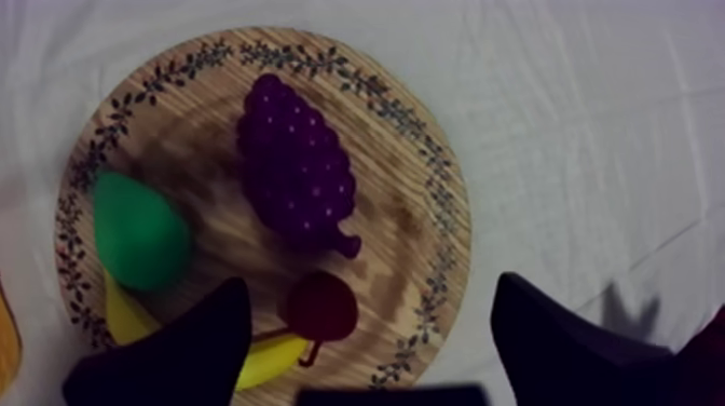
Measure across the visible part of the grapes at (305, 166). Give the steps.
Physical size ≈ 7.0 cm
Edges: (242, 173), (348, 162)
Size in pixels = √((348 - 242)² + (173 - 162)²) = 107 px
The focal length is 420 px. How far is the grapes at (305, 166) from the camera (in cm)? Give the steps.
Depth = focal length × physical size / size in pixels = 420 × 7.0 / 107 = 27.5 cm
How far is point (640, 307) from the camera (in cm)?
40.5
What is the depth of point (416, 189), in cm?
32.2
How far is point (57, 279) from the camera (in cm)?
25.8
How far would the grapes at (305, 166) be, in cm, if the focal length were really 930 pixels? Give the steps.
Depth = focal length × physical size / size in pixels = 930 × 7.0 / 107 = 60.8 cm
